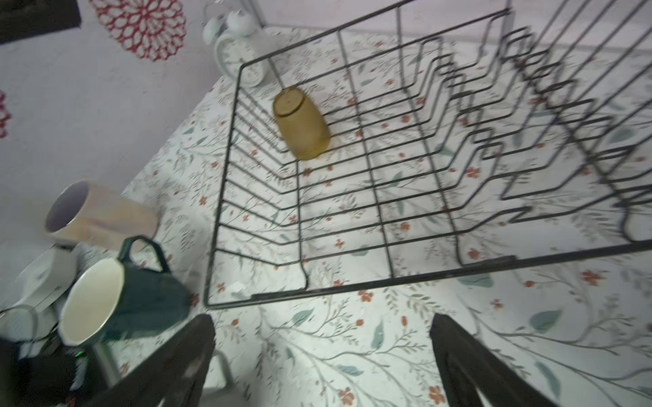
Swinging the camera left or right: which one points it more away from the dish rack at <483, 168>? left
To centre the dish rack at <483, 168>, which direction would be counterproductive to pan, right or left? left
